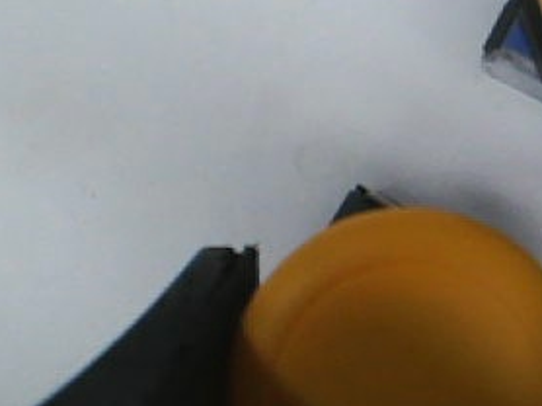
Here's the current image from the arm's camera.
Q: How far is the spot at pixel (193, 84) from where the picture was taken? Roughly is fine.
A: around 18cm
Q: Depth to the spot at pixel (209, 30), please. Roughly is fine.
A: around 18cm
Q: Camera distance of the spot at pixel (301, 198)? Roughly is fine.
A: around 18cm
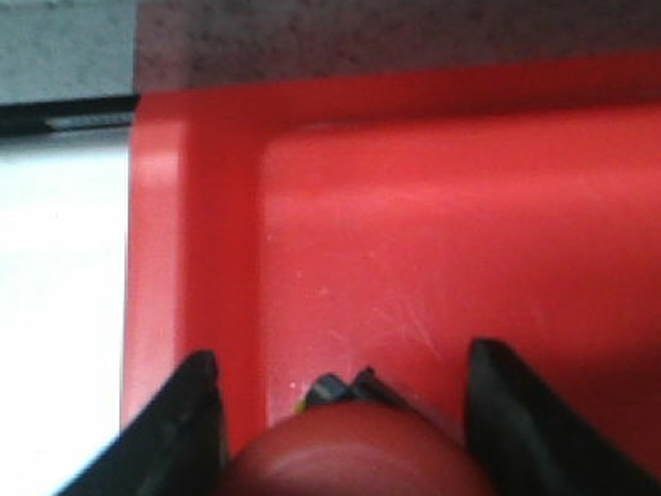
Q: How far is the spot at pixel (634, 315) from where the picture was taken? Roughly is fine.
A: around 19cm
Q: Depth to the spot at pixel (42, 281), please. Roughly is fine.
A: around 21cm
Q: Camera distance of the spot at pixel (399, 113)? Roughly is fine.
A: around 19cm
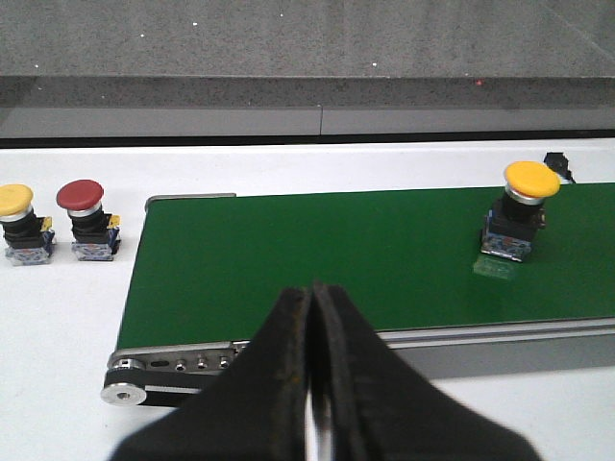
Q: How far is the spot at pixel (559, 205) from where the picture was taken? Roughly is fine.
A: around 43cm
Q: Depth to the spot at pixel (457, 268), please. Roughly is fine.
A: around 37cm
Q: Camera distance of the spot at pixel (449, 220)? Roughly is fine.
A: around 41cm
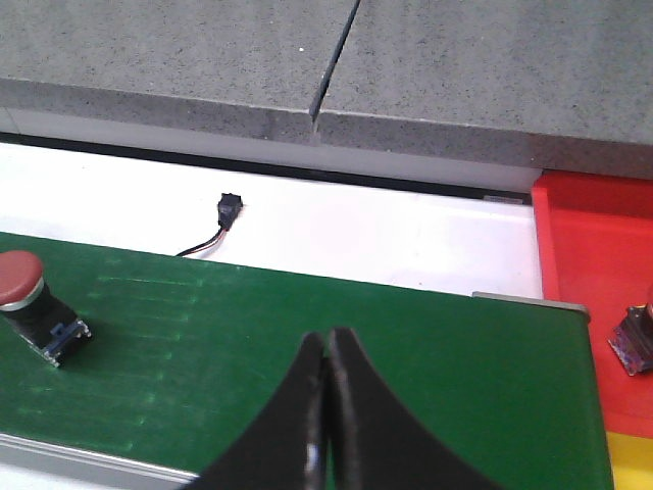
Q: How far is the spot at pixel (50, 473) from where the picture was taken? Roughly is fine.
A: around 33cm
Q: Depth to the spot at pixel (578, 79), please. Roughly is fine.
A: around 49cm
Q: Camera distance of the spot at pixel (240, 57)? Roughly is fine.
A: around 53cm
